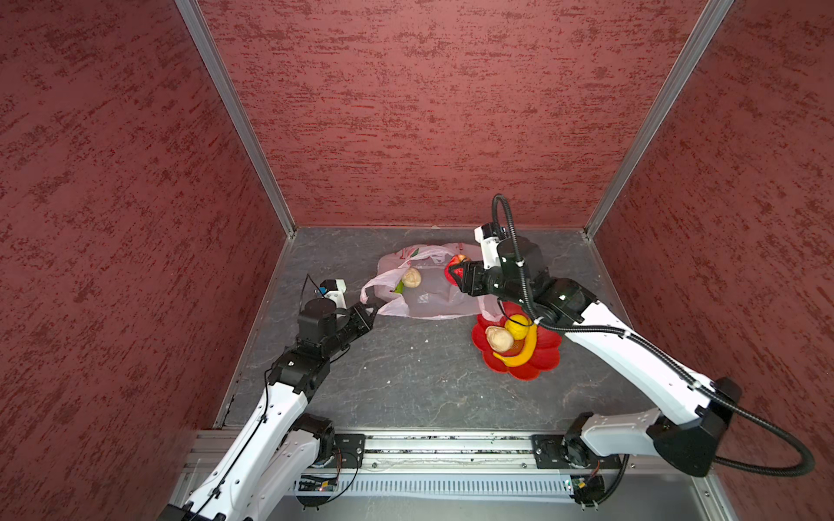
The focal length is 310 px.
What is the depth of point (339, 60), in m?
0.804
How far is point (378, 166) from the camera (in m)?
1.054
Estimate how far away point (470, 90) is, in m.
0.858
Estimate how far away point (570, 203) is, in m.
1.183
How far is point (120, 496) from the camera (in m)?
0.581
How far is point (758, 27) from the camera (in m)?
0.645
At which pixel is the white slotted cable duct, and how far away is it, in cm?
(559, 483), 72.3 cm
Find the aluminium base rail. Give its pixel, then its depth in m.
(382, 451), 0.768 m
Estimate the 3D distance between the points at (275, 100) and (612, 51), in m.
0.905
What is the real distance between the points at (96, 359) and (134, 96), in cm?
48.7
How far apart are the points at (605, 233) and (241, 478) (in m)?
1.263
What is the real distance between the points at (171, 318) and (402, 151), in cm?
74.4
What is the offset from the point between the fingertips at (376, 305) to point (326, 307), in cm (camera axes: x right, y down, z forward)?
-6.3, -2.6, -19.0
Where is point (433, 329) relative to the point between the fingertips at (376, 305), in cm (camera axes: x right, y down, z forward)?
14.4, 10.0, 18.6
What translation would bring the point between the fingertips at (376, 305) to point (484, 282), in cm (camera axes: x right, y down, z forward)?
23.9, -7.0, -15.3
